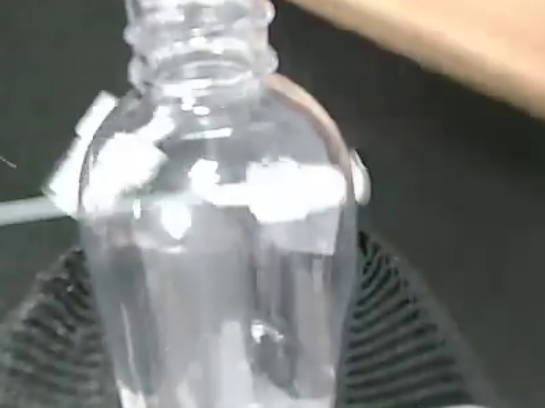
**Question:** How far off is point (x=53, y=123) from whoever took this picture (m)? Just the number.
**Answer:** 0.22

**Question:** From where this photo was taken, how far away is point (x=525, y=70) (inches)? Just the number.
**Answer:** 8

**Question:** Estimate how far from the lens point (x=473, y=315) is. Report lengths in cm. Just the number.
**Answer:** 26

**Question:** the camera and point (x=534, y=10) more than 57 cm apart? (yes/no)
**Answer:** No.

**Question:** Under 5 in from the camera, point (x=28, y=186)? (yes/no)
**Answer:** No.

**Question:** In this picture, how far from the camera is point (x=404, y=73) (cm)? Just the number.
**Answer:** 24

